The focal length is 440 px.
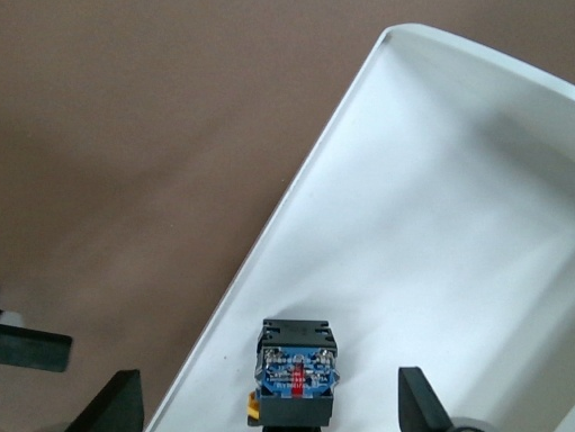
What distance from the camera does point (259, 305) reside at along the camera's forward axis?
20.0 centimetres

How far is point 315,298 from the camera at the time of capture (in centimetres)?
20.5

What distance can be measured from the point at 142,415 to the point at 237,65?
0.835ft

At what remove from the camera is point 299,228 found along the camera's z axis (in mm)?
195

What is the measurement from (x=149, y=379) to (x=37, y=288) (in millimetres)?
120

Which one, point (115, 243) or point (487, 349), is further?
point (115, 243)

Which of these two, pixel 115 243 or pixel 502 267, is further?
pixel 115 243

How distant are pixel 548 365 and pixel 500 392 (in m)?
0.028

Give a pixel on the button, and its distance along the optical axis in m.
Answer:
(295, 390), 0.185 m

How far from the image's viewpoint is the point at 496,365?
0.215 metres

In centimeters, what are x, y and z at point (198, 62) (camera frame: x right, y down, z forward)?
(-6.6, -11.5, 32.7)

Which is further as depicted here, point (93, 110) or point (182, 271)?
point (182, 271)

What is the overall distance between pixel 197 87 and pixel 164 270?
149 millimetres

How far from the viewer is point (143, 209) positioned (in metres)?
0.349

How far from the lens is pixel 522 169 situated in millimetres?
203

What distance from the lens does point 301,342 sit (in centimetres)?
18.7

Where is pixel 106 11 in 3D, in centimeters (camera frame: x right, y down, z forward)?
(-13.2, -14.9, 31.8)

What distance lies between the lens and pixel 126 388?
137 mm
